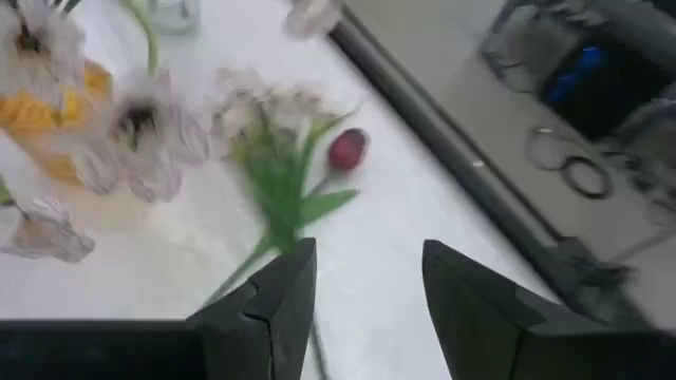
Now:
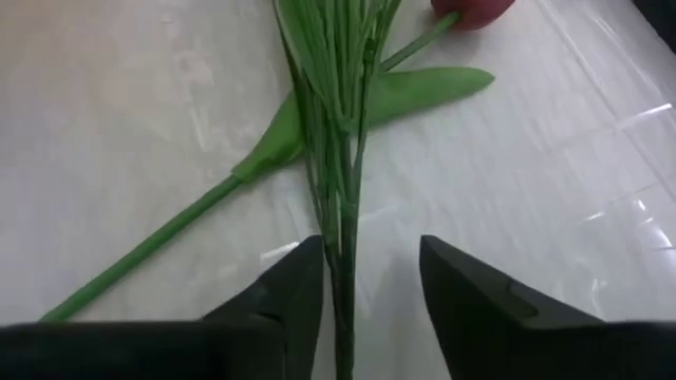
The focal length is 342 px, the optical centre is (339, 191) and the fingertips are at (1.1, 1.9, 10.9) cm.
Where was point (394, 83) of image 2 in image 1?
[311, 204]
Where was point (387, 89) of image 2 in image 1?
[308, 206]
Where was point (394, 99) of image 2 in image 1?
[312, 210]
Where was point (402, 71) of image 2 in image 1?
[318, 196]
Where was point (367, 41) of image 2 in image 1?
[294, 187]
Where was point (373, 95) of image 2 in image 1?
[302, 210]
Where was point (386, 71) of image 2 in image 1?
[311, 199]
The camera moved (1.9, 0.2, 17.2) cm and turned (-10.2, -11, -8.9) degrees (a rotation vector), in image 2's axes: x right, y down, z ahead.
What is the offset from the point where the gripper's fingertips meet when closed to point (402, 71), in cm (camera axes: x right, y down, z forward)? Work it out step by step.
Match in image 1: (318, 196)
Lens distortion: small
Corrected for the turn = (318, 196) rotated by (10.2, 11, 8.9) degrees = (388, 136)
Parallax in y = 136 - 71 = 65 px
Pixels from centre = 136 - 191 = -55 px
Depth = (focal length * move down - pixels from centre * move ahead) / parallax = (342 * 0.2 - (-55) * 17.2) / 65 = (68.4 - (-946)) / 65 = 1014.4 / 65 = 15.6 cm
Right of the camera = (x - centre x) * depth / focal length = (402 - 339) * 15.6 / 342 = 2.9 cm
Down from the camera = (y - centre y) * depth / focal length = (71 - 191) * 15.6 / 342 = -5.5 cm
Offset = (right, down, depth) - fingertips = (2.9, -5.5, 15.6) - (1.1, 1.9, 10.9) = (1.8, -7.4, 4.7) cm
If I closed now, would that point be between the fingertips? no
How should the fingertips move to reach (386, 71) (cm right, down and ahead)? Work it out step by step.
Match in image 1: (311, 199)
Lens distortion: small
Corrected for the turn = (311, 199) rotated by (10.2, 11, 8.9) degrees = (381, 138)
Parallax in y = 138 - 71 = 67 px
Pixels from centre = 138 - 191 = -53 px
Depth = (focal length * move down - pixels from centre * move ahead) / parallax = (342 * 0.2 - (-53) * 17.2) / 67 = (68.4 - (-911.6)) / 67 = 980 / 67 = 14.6 cm
Right of the camera = (x - centre x) * depth / focal length = (386 - 339) * 14.6 / 342 = 2.0 cm
Down from the camera = (y - centre y) * depth / focal length = (71 - 191) * 14.6 / 342 = -5.1 cm
Offset = (right, down, depth) - fingertips = (2.0, -5.1, 14.6) - (1.1, 1.9, 10.9) = (0.9, -7.0, 3.7) cm
If I closed now, would that point be between the fingertips? no
